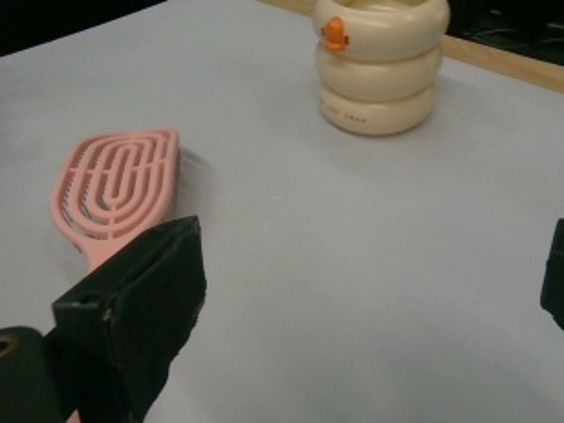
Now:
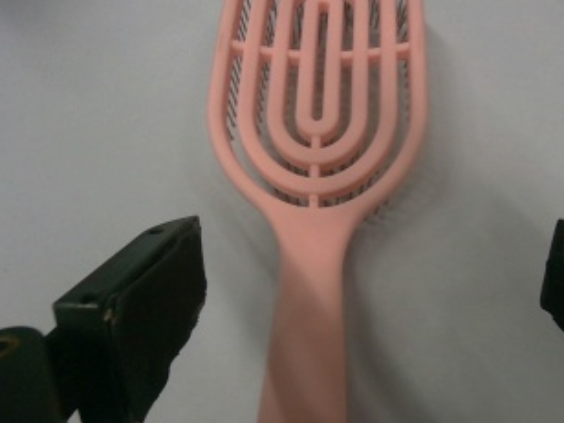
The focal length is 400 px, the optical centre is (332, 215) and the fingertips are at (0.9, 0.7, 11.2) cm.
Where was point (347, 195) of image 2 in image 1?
[128, 230]
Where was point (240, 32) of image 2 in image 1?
[76, 165]
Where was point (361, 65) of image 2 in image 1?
[141, 171]
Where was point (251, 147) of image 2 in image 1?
[75, 214]
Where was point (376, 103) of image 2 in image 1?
[147, 185]
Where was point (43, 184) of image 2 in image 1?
out of view
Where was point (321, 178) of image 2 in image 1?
[115, 224]
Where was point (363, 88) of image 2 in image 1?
[141, 181]
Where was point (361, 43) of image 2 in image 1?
[143, 162]
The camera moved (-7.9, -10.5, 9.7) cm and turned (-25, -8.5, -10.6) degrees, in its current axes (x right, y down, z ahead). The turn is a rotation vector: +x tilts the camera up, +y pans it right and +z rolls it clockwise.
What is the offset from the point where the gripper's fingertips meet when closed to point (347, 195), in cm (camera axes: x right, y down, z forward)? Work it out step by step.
Match in image 1: (128, 230)
Lens distortion: small
Without the rotation = (128, 230) rotated by (25, 8.5, 10.6) degrees = (199, 17)
Parallax in y = 17 − 195 = -178 px
Pixels from centre = 17 − 215 = -198 px
Depth = (focal length × move down − pixels from centre × move ahead) ÷ parallax = (400 × (-10.5) − (-198) × 9.7) ÷ (-178) = (-4200 − (-1920.6)) ÷ (-178) = -2279.4 ÷ (-178) = 12.8 cm
Right of the camera = (x − centre x) × depth ÷ focal length = (347 − 332) × 12.8 ÷ 400 = 0.5 cm
Down from the camera = (y − centre y) × depth ÷ focal length = (195 − 215) × 12.8 ÷ 400 = -0.6 cm
From the fingertips = (right, down, depth) − fingertips = (0.5, -0.6, 12.8) − (0.9, 0.7, 11.2) = (-0.4, -1.3, 1.6) cm
Would closing now pinch that exact spot? no
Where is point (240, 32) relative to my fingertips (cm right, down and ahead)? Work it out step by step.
Match in image 1: (76, 165)
Lens distortion: small
Without the rotation = (76, 165) rotated by (25, 8.5, 10.6) degrees = (146, -72)
Parallax in y = -72 − 32 = -104 px
Pixels from centre = -72 − 215 = -287 px
Depth = (focal length × move down − pixels from centre × move ahead) ÷ parallax = (400 × (-10.5) − (-287) × 9.7) ÷ (-104) = (-4200 − (-2783.9)) ÷ (-104) = -1416.1 ÷ (-104) = 13.6 cm
Right of the camera = (x − centre x) × depth ÷ focal length = (240 − 332) × 13.6 ÷ 400 = -3.1 cm
Down from the camera = (y − centre y) × depth ÷ focal length = (32 − 215) × 13.6 ÷ 400 = -6.2 cm
From the fingertips = (right, down, depth) − fingertips = (-3.1, -6.2, 13.6) − (0.9, 0.7, 11.2) = (-4.0, -6.9, 2.4) cm
Would closing now pinch that exact spot? no
